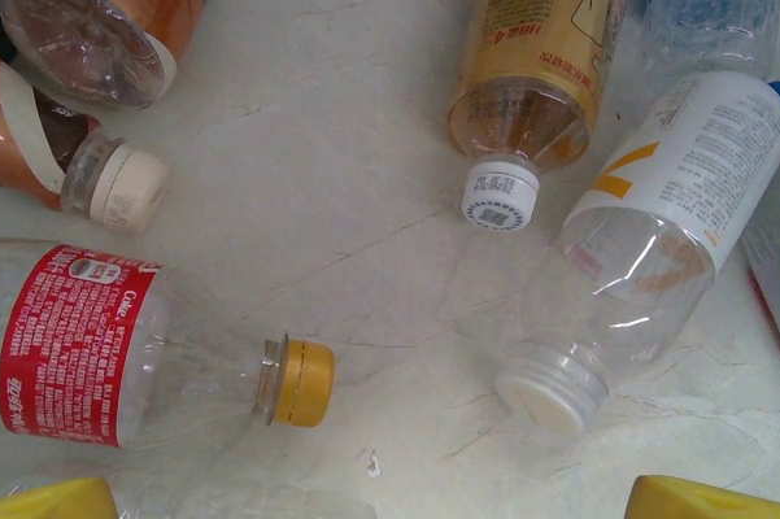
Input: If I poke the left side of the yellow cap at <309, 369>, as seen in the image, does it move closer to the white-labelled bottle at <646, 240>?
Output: yes
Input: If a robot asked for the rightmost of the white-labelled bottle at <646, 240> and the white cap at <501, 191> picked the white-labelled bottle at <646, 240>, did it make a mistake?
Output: no
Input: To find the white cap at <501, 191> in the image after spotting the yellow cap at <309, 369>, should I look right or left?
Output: right
